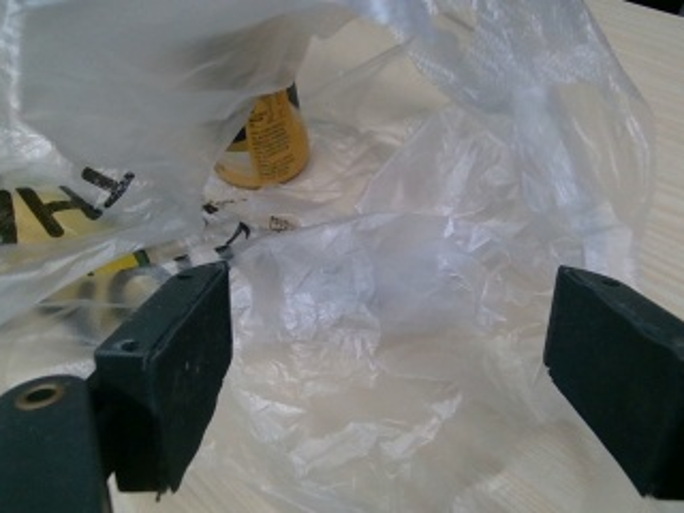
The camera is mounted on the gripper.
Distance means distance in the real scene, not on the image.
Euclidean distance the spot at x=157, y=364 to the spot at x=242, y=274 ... 15.8 centimetres
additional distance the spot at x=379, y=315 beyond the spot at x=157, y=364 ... 14.1 centimetres
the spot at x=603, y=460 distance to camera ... 17.7 centimetres
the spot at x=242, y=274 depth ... 22.0 centimetres
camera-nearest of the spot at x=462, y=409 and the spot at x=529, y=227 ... the spot at x=462, y=409
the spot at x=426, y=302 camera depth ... 20.8 centimetres
